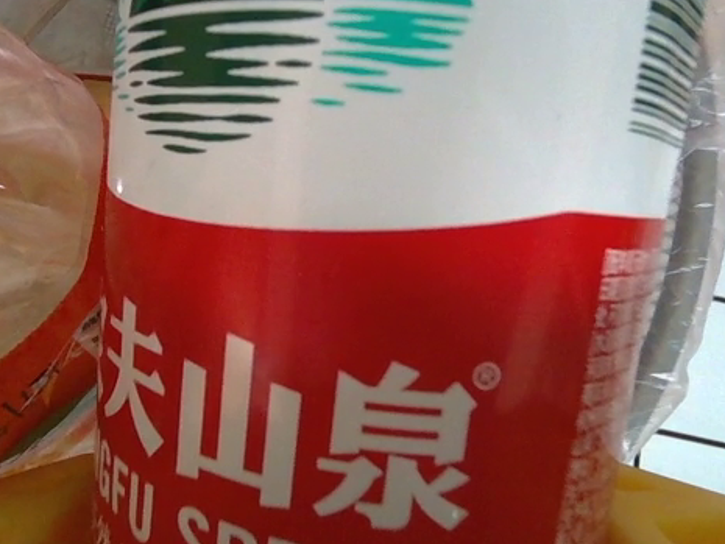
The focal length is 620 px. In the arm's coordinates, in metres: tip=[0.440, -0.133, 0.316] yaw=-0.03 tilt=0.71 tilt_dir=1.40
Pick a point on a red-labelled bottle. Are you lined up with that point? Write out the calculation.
Red-labelled bottle: pixel (353, 396)
Going straight down, the gripper lands at: (327, 482)
Gap right in the picture ≈ -0.003 m
Gap up in the picture ≈ 0.012 m
Picture right, in the arm's axes = (cos(yaw), sin(yaw)) = (cos(-0.03), sin(-0.03)) = (1.000, -0.030)
Picture up, in the arm's axes = (-sin(yaw), cos(yaw)) = (0.030, 1.000)
Move = gap right * picture right + gap up * picture up = -0.003 * (1.000, -0.030) + 0.012 * (0.030, 1.000) = (-0.003, 0.012) m
Target = tip + move = (0.440, -0.133) + (-0.003, 0.012) = (0.437, -0.121) m
Length of the move = sqrt((-0.003)^2 + 0.012^2) = 0.012 m
Lined up (within 0.02 m)? 0.012 < 0.02, so yes
